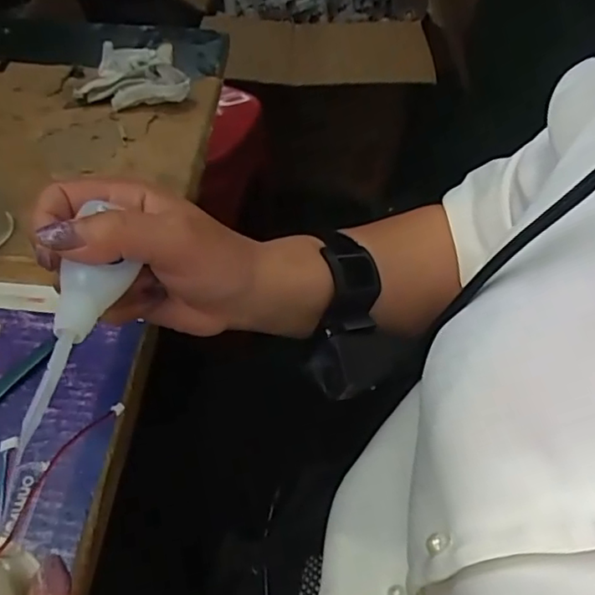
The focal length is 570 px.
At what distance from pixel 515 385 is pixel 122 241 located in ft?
0.544

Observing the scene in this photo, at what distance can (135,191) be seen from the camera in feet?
0.866

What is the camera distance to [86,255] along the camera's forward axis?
22.8 centimetres

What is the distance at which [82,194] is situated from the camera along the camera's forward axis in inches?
9.96

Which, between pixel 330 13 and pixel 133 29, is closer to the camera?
pixel 133 29

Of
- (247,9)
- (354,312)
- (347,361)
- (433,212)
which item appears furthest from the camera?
(247,9)

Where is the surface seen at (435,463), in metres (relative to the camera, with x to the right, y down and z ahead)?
(0.057, 0.068, 0.245)

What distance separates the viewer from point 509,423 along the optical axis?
0.741 feet

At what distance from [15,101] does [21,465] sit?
37.9 centimetres

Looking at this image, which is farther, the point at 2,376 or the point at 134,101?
the point at 134,101

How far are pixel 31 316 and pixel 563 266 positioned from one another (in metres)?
0.300

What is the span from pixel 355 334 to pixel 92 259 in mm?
158

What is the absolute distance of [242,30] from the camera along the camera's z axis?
47.45 inches

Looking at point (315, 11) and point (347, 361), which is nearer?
point (347, 361)

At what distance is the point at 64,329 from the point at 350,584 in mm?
192

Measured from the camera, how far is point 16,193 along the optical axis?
0.429 metres

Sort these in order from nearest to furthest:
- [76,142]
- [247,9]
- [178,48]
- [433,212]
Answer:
[433,212]
[76,142]
[178,48]
[247,9]

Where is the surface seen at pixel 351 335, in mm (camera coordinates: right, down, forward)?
(30, 21, 328)

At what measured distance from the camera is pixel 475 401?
23.8 cm

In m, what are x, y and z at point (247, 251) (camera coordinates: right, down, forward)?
(-0.026, -0.023, 0.286)

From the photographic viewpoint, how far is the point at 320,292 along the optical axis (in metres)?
0.322

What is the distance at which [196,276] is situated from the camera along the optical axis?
0.829 ft

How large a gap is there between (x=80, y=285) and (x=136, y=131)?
313 millimetres
